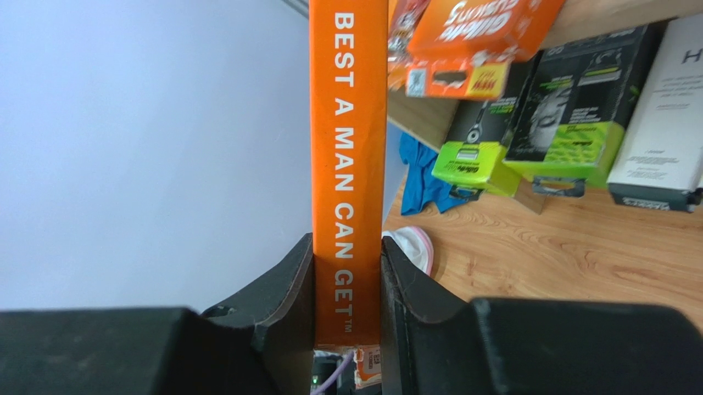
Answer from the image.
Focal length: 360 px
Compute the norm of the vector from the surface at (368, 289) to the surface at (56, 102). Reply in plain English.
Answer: About 31.3 inches.
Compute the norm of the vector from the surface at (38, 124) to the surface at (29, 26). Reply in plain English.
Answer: About 6.7 inches.
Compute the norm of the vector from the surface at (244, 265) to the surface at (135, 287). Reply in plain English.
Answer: About 9.4 inches.
